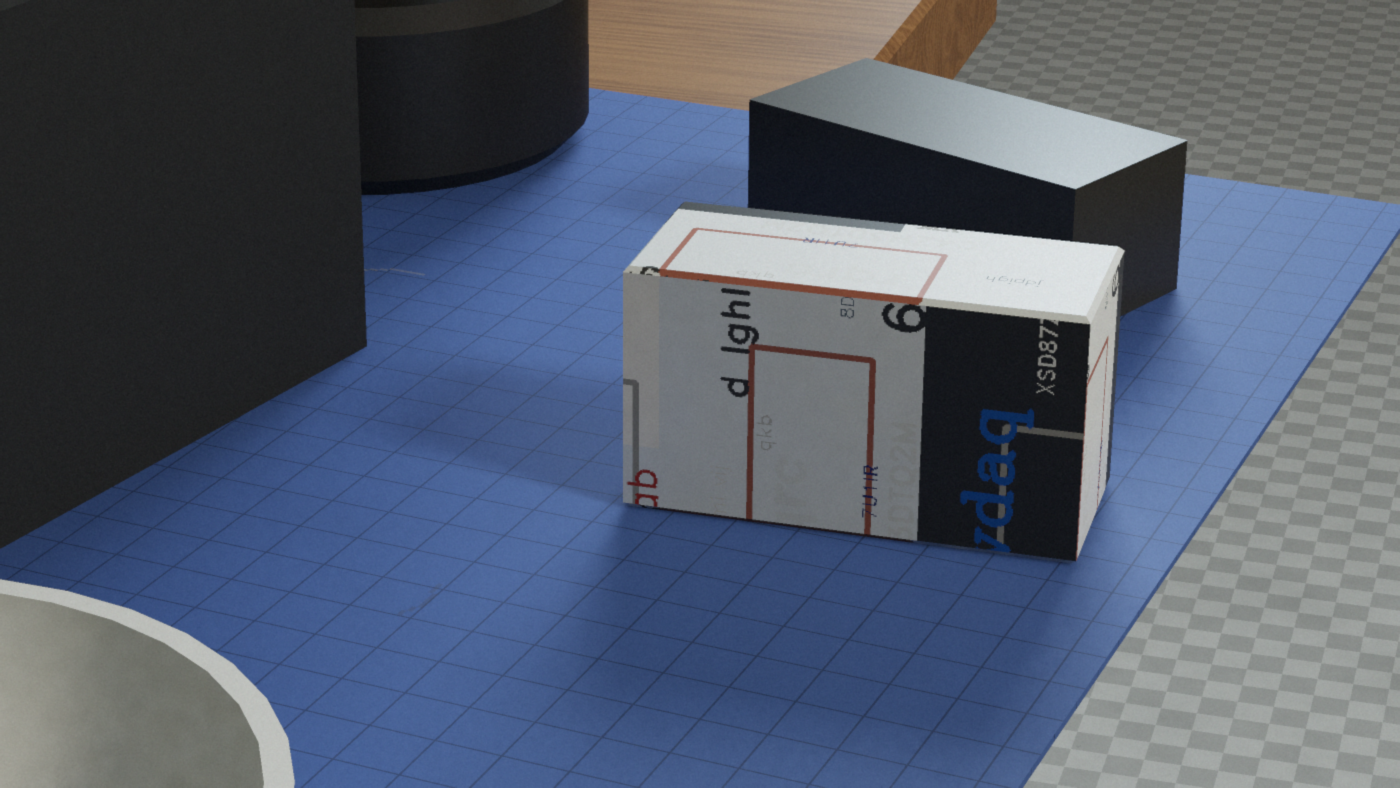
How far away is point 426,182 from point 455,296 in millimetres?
50

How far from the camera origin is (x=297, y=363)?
0.49m

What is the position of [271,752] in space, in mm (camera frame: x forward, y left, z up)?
(320, 43, -36)

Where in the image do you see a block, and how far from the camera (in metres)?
(969, 165), 0.514 metres

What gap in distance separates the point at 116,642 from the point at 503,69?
242mm

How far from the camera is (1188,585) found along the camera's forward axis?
2096 millimetres

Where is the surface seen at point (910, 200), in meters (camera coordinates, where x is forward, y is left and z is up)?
(0.525, -0.035, 0.032)

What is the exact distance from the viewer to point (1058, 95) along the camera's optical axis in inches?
120.33

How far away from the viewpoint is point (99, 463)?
1.494 ft

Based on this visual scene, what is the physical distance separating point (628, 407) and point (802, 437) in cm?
2.5

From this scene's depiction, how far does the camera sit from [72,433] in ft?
1.47

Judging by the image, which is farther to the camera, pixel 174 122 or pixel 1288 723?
pixel 1288 723

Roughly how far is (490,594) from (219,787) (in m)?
0.10

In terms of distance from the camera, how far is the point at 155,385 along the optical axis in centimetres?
46.3

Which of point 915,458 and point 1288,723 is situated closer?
point 915,458

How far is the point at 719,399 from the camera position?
1.454ft

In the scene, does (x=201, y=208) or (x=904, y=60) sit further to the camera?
(x=904, y=60)

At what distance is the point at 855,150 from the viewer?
53.0 cm
